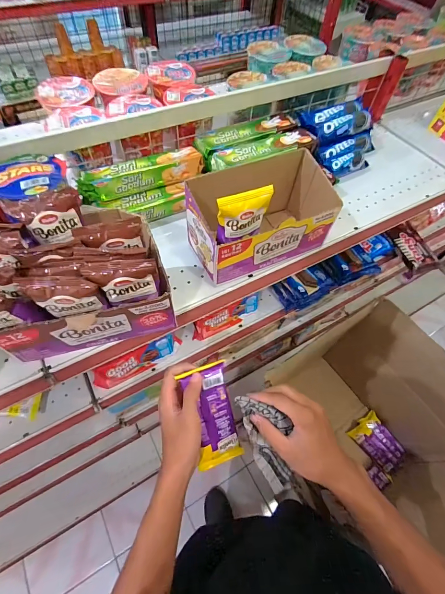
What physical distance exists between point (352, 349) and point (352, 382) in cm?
14.4

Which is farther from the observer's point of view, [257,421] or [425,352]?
[425,352]

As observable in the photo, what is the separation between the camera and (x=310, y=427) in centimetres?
35.9

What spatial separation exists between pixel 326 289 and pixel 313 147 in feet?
0.965

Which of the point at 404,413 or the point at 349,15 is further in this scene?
the point at 349,15

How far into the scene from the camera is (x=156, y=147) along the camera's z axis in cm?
57.1

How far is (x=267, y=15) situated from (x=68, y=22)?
1.167 meters

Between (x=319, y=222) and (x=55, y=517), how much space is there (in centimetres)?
127.5

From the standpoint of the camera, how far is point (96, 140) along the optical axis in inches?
19.52

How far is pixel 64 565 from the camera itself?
1088 mm

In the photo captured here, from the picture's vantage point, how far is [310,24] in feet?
5.714

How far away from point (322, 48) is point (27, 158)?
2.363 feet

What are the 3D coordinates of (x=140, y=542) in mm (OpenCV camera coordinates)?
(-94, 282, 334)

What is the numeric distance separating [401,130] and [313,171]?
0.480m

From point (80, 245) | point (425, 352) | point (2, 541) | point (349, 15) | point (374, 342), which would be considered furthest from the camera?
point (349, 15)

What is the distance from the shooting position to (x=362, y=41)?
0.749 m

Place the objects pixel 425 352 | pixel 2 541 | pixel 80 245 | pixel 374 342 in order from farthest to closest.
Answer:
pixel 2 541
pixel 374 342
pixel 425 352
pixel 80 245

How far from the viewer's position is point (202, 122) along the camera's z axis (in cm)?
56.8

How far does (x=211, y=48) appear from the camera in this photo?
1.499 meters

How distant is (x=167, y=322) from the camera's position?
40.1cm

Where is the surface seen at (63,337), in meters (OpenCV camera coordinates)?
(-0.198, 0.050, 0.361)

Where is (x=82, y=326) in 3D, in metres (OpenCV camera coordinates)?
(-0.165, 0.035, 0.343)
